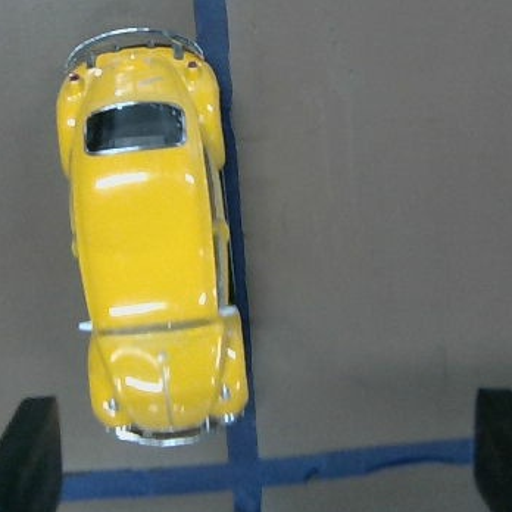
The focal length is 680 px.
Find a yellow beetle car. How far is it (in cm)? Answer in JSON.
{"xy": [141, 147], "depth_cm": 17.6}
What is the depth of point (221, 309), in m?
0.184
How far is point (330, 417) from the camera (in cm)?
22.7
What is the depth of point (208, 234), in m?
0.177
